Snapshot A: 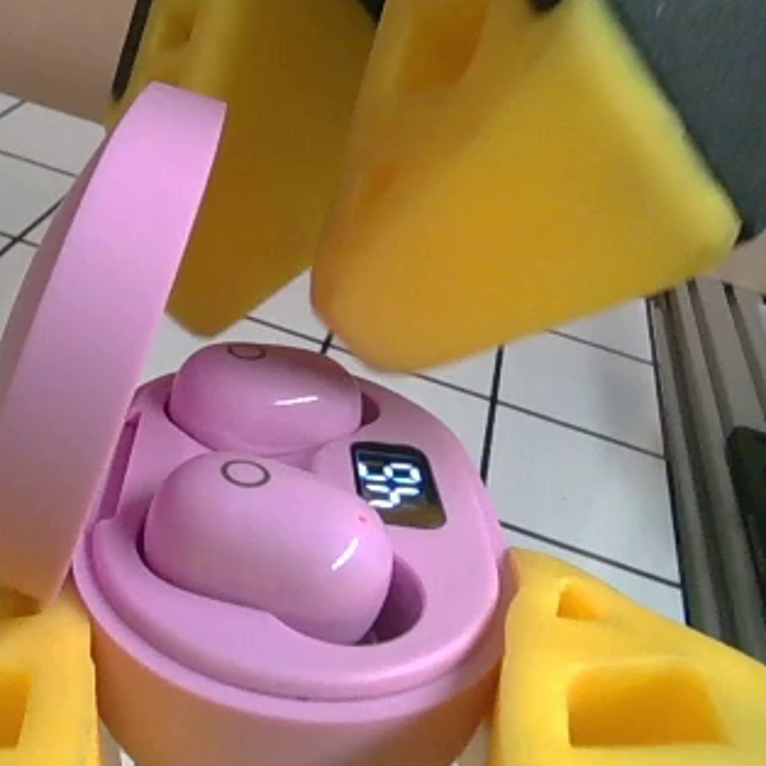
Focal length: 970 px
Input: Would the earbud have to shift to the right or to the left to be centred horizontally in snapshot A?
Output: right
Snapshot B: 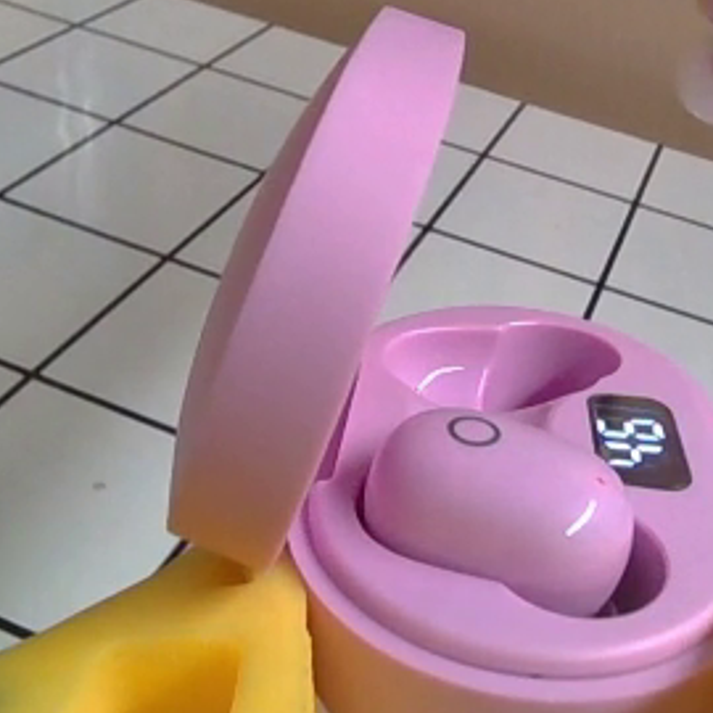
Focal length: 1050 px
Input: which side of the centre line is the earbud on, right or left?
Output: right
